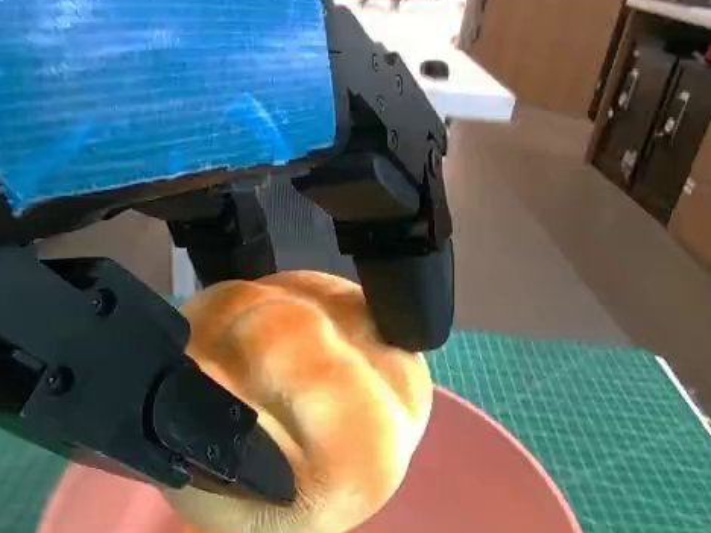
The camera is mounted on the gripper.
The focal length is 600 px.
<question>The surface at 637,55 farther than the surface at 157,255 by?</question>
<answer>1178 millimeters.</answer>
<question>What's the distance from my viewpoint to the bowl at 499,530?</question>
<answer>Looks like 263 millimeters.</answer>
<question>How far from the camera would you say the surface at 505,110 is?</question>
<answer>Close to 1100 millimeters.</answer>
